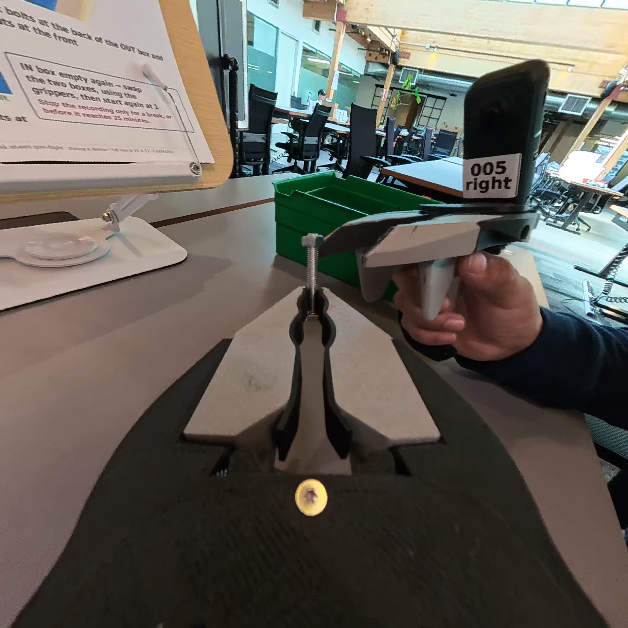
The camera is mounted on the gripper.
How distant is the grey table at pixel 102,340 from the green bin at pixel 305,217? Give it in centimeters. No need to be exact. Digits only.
26
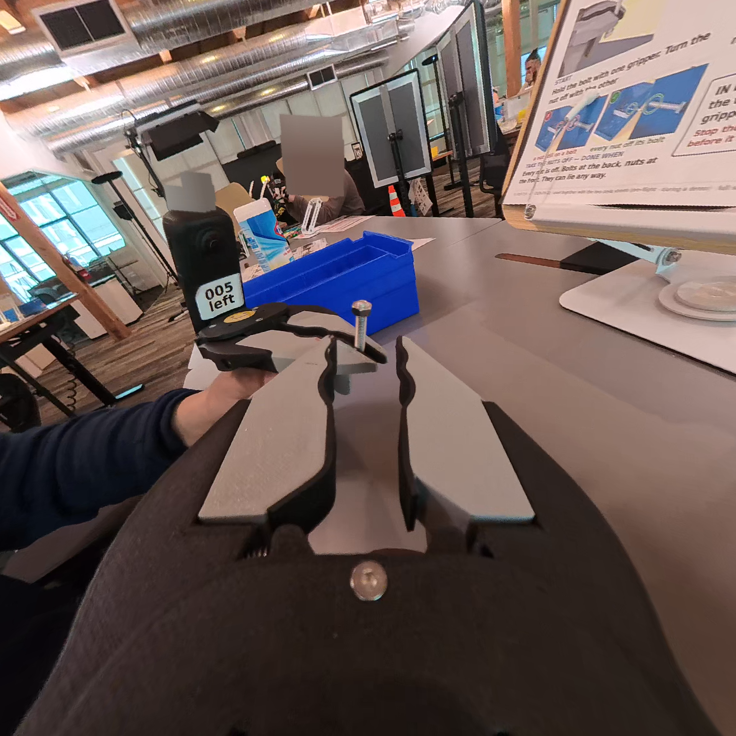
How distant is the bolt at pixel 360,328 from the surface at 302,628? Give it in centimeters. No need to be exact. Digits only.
14
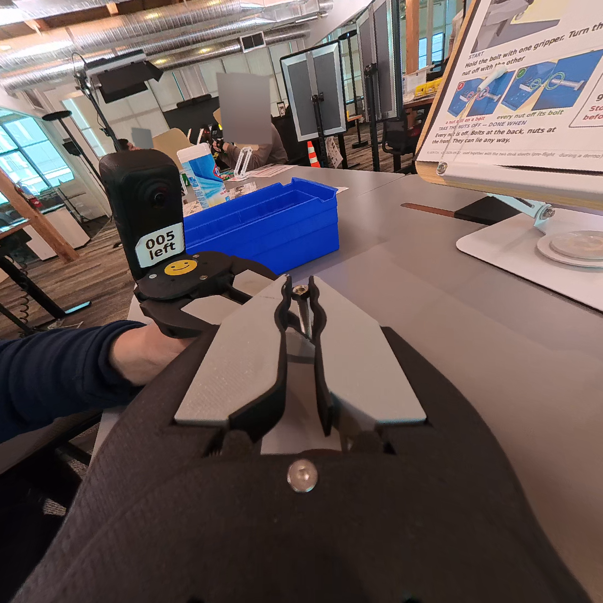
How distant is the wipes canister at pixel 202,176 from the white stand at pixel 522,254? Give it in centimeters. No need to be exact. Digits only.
69
